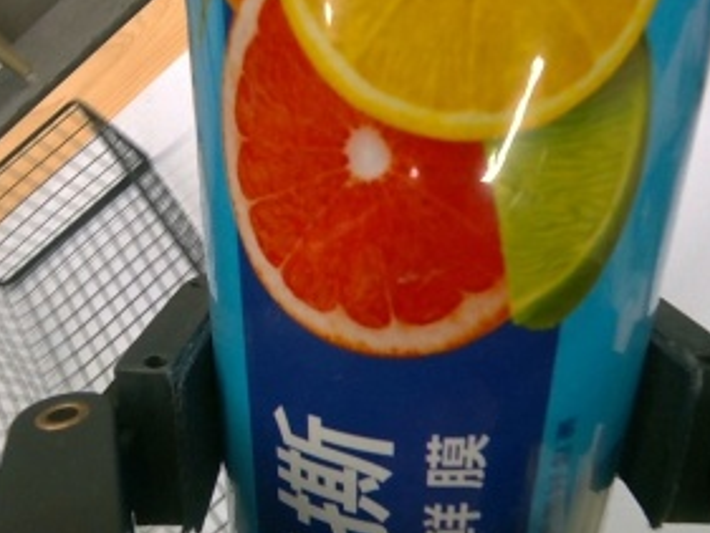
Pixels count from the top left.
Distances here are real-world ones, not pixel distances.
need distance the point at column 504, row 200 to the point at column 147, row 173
around 39 centimetres
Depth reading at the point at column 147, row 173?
around 40 centimetres
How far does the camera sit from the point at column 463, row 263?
around 6 centimetres
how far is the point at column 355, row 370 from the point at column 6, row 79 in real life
around 166 centimetres
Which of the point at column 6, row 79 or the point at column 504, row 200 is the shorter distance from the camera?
the point at column 504, row 200
